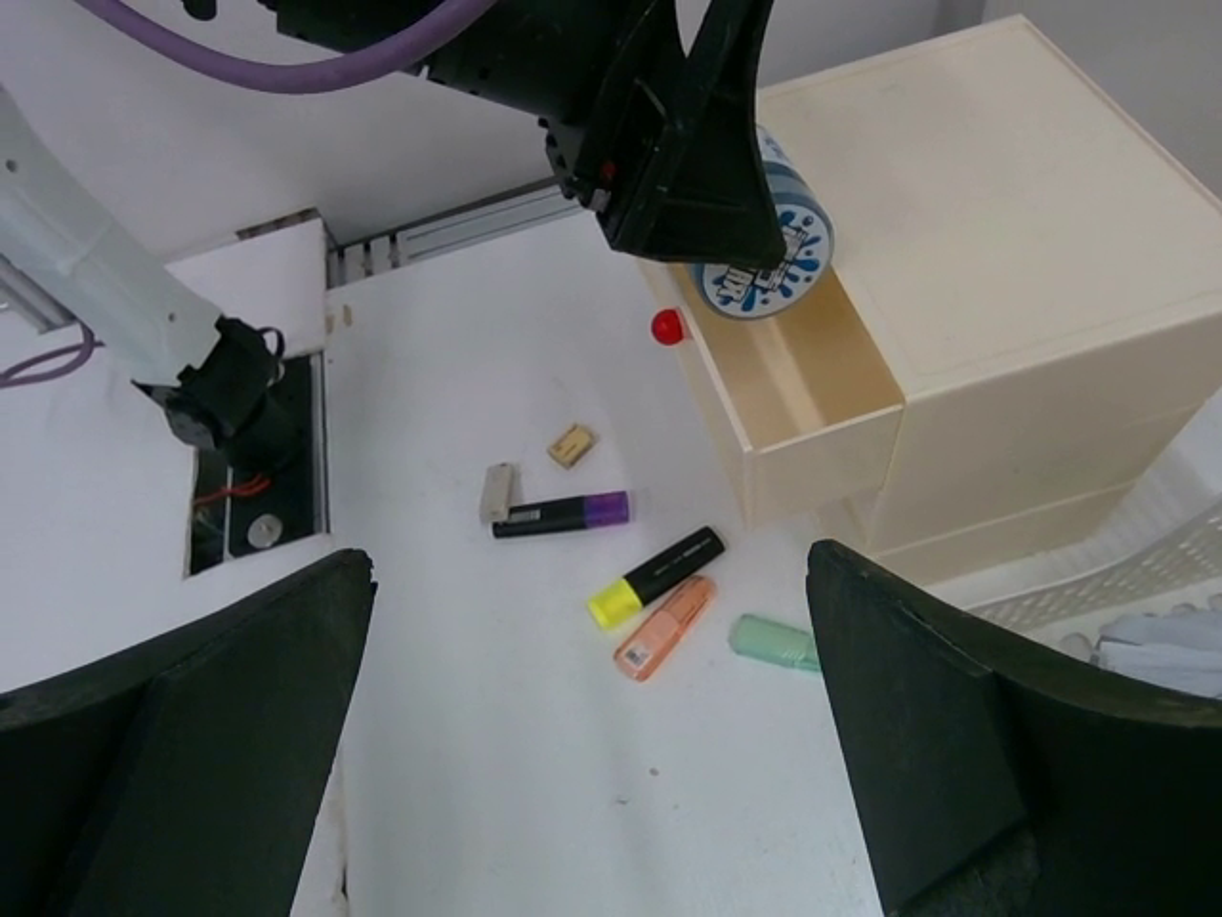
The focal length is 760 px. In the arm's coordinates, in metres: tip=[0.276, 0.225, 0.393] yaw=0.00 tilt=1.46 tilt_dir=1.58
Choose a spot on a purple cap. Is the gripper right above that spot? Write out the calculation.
Purple cap: at (604, 507)
Spot straight below the gripper: (686, 830)
Offset right in the image ≈ -0.046 m
Offset up in the image ≈ 0.218 m
Image right, in the arm's axes = (cos(yaw), sin(yaw)) = (cos(0.00), sin(0.00)) = (1.000, 0.000)
Image up, in the arm's axes = (-sin(yaw), cos(yaw)) = (0.000, 1.000)
Move = offset right × image right + offset up × image up = -0.046 × (1.000, 0.000) + 0.218 × (0.000, 1.000) = (-0.046, 0.218) m
Target = tip + move = (0.276, 0.225) + (-0.046, 0.218) = (0.230, 0.443) m
Distance to move = √((-0.046)² + 0.218²) = 0.223 m
Lined up (within 0.02 m)? 0.223 ≥ 0.02, so no
